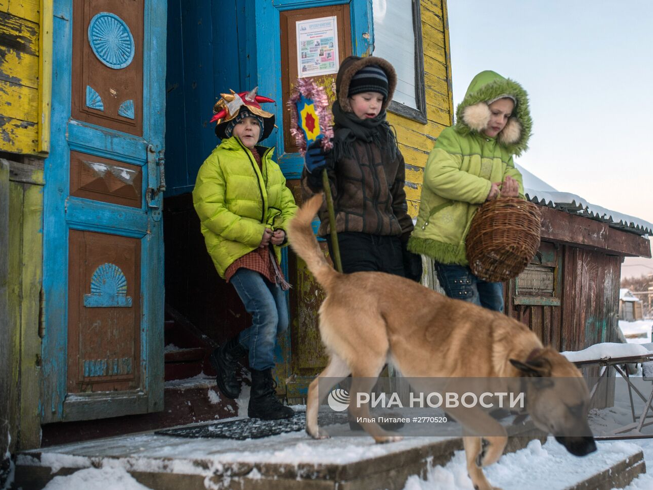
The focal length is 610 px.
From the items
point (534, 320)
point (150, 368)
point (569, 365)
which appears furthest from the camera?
point (534, 320)

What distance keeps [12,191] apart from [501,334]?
2.74 m

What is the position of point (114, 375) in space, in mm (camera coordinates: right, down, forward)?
(-1352, 834, 3869)

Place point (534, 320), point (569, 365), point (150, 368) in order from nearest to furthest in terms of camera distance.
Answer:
1. point (569, 365)
2. point (150, 368)
3. point (534, 320)

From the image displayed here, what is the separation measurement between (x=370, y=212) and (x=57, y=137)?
197cm

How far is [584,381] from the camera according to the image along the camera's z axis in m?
2.44

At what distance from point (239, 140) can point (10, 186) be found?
1.48m

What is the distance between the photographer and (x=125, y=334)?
13.0 ft

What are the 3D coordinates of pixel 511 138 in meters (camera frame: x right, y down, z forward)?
(1.16, -0.67, 3.83)

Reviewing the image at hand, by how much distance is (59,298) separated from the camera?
358 cm

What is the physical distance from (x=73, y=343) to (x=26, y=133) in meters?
1.27

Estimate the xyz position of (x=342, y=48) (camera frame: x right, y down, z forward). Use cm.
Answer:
(13, -161, 498)

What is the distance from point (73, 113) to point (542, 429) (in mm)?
3238

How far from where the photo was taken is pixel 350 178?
3578 millimetres

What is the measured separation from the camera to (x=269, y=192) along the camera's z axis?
4268mm

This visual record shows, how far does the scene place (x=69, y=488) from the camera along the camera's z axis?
293 centimetres

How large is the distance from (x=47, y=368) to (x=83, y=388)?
285mm

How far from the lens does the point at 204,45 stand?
18.9 feet

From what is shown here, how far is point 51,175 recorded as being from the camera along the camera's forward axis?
3642mm

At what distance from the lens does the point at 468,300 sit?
3.64 metres

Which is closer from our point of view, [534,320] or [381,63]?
[381,63]

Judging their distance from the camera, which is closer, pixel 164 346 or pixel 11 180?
pixel 11 180

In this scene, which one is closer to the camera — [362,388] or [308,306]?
[362,388]
